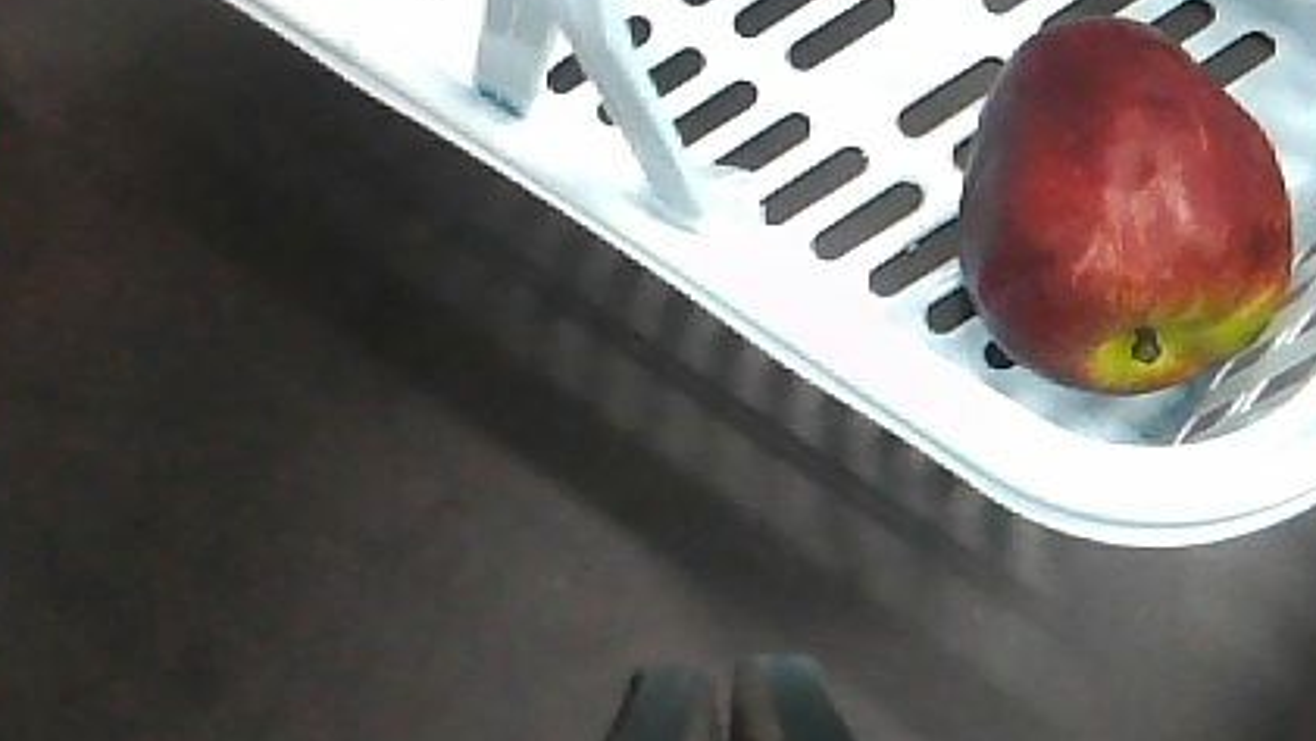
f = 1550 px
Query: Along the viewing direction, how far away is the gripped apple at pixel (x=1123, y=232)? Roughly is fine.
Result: 321 mm
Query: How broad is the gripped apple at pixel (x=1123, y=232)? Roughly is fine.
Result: 69 mm
